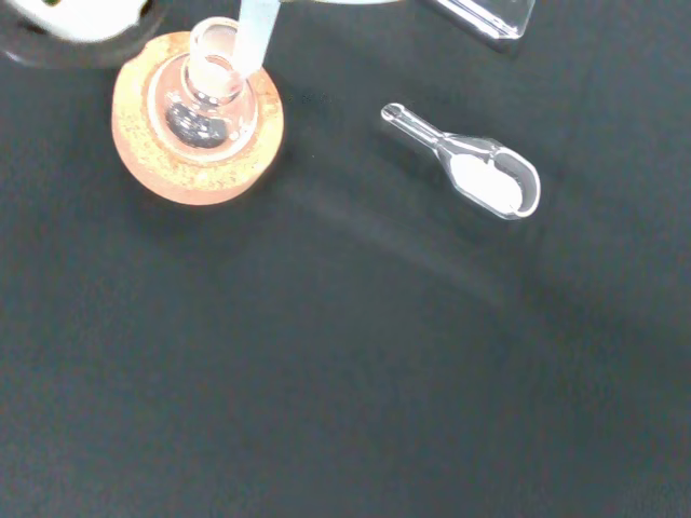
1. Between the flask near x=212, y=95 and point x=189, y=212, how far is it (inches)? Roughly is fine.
Roughly 3 inches.
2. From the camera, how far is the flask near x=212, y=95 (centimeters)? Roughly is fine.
Roughly 29 centimeters.
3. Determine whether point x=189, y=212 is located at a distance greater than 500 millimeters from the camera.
No.
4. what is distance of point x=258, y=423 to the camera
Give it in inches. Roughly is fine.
Roughly 13 inches.
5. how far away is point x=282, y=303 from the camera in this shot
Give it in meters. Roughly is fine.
Roughly 0.34 meters.
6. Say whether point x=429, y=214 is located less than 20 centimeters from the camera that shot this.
No.
